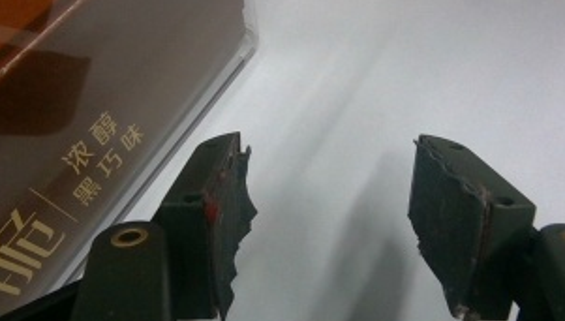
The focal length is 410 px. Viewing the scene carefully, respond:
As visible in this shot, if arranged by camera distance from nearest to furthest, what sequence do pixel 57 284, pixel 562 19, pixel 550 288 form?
pixel 550 288 → pixel 57 284 → pixel 562 19

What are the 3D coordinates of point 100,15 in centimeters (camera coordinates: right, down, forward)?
(-3.8, -3.0, 8.5)

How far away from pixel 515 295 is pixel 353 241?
0.170ft

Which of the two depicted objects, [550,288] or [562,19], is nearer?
[550,288]

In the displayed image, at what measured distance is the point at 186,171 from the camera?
0.259 ft

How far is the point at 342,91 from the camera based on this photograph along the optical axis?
14.0cm

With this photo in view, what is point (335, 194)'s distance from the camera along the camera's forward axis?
0.12m

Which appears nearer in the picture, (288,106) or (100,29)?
(100,29)

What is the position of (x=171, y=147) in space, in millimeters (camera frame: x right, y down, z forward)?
(-35, -4, 128)

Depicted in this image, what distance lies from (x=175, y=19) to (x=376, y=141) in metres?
0.07

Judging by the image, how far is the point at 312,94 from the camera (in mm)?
140

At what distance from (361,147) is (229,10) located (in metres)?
0.06

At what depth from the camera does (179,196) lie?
7.1 centimetres

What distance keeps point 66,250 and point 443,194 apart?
91mm

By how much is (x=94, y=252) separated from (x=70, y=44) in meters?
0.04

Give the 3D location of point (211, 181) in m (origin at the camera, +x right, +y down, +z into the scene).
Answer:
(-0.013, 0.004, 0.074)

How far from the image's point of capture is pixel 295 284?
11.1 cm

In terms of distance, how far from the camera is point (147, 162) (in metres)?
0.12

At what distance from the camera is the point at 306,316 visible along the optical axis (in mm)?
107

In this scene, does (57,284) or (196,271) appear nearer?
(196,271)

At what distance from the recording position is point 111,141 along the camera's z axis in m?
0.10

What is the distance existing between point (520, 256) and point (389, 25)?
11.0 centimetres

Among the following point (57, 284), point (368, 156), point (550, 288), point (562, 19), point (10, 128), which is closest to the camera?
point (550, 288)
